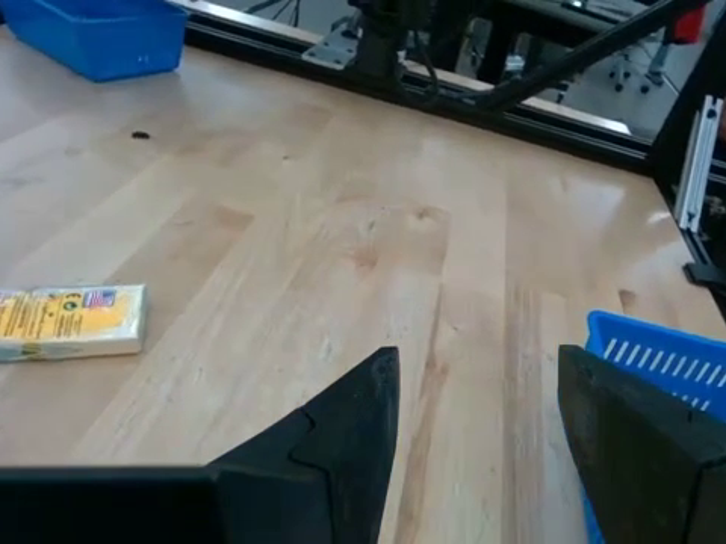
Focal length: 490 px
From the middle of the image, which direction, right or left, should a sideways sweep go so that it reaches the border having never met the yellow pack at (55, 322)?
(1) right (2) left
1

Moving sideways, through which edge could the yellow pack at (55, 322) leave the frame only after the longer trip: left or right?
(1) right (2) left
1

Does the right side of the frame lie nearer to the blue slatted plastic basket at (717, 375) than the left side does?
(1) yes (2) no
1

